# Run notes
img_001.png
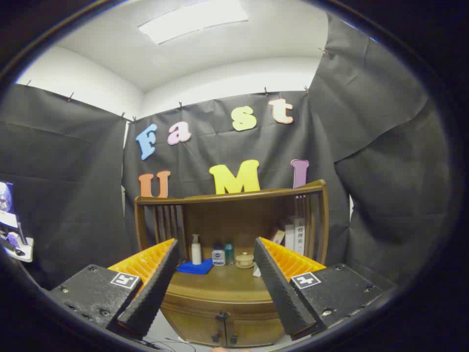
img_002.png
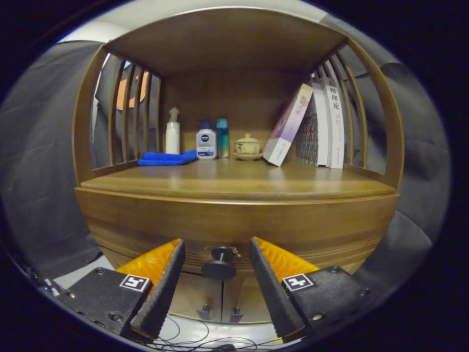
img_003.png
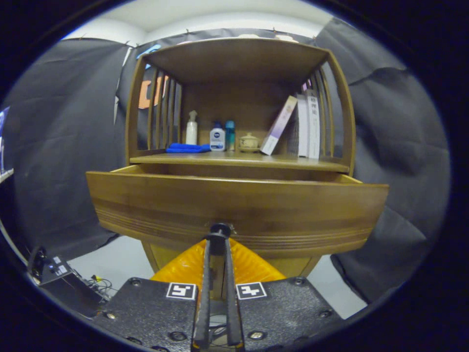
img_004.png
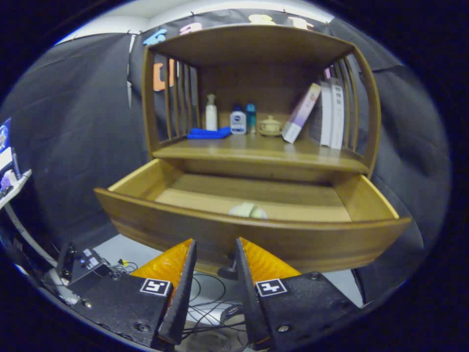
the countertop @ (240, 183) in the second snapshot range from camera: 0.195 metres.
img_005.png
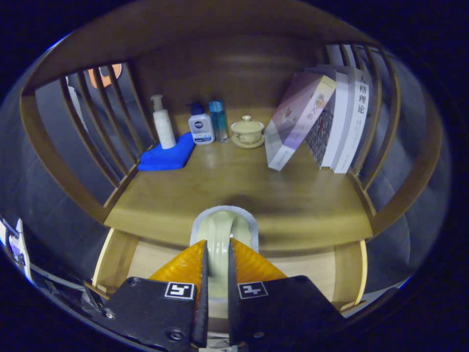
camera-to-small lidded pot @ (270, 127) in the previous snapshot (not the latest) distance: 0.531 metres.
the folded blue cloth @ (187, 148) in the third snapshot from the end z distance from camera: 0.521 metres.
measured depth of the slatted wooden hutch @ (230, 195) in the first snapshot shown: 0.388 metres.
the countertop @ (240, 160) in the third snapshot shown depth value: 0.309 metres.
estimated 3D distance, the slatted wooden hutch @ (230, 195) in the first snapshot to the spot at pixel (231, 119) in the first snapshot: 0.968 metres.
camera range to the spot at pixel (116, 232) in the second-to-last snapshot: 0.940 metres.
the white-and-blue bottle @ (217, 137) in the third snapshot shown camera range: 0.604 metres.
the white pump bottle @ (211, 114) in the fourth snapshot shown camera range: 0.582 metres.
